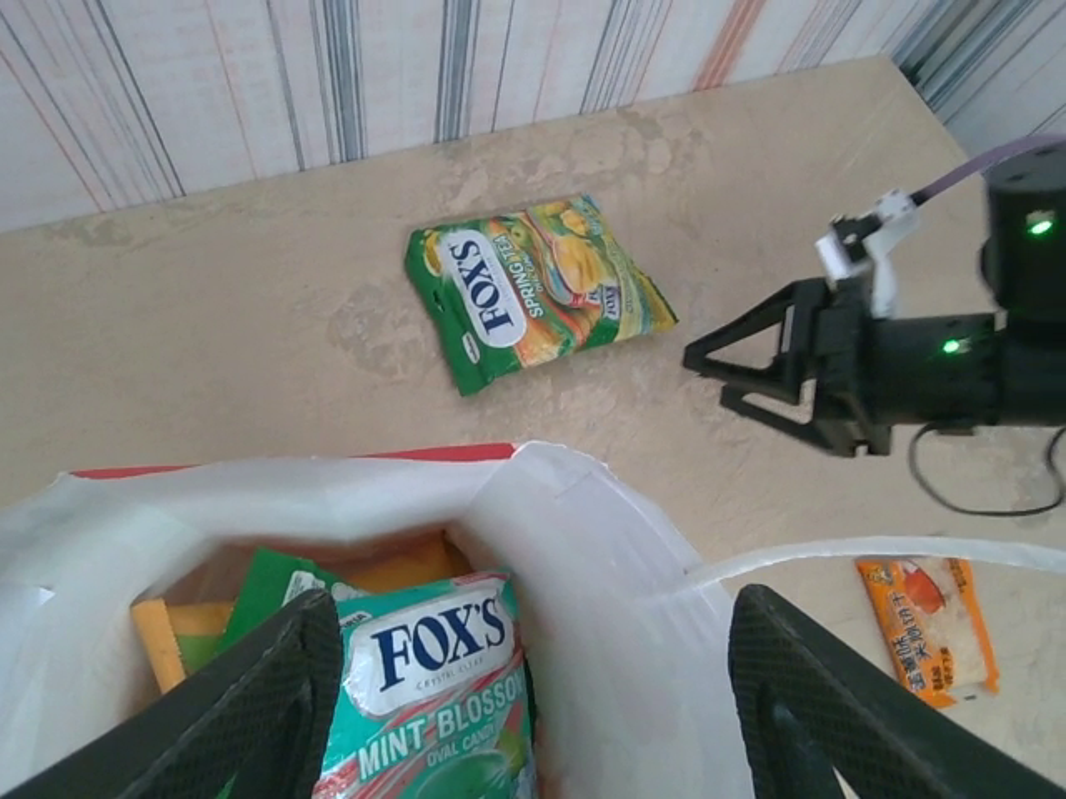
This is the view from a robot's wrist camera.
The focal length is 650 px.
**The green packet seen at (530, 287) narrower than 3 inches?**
No

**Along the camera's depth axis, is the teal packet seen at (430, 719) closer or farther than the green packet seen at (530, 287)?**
Closer

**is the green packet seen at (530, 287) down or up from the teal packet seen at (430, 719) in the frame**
Up

